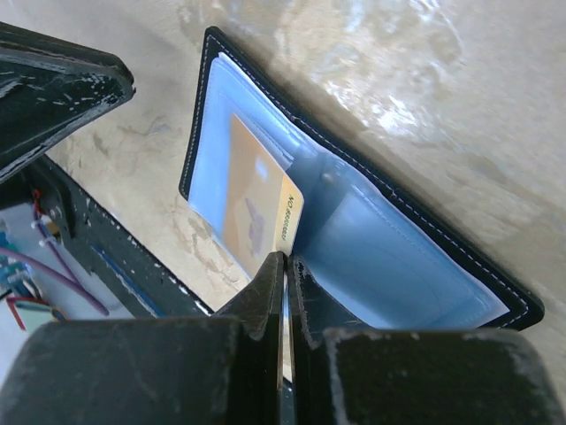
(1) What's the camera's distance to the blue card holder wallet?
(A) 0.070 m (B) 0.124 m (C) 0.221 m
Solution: B
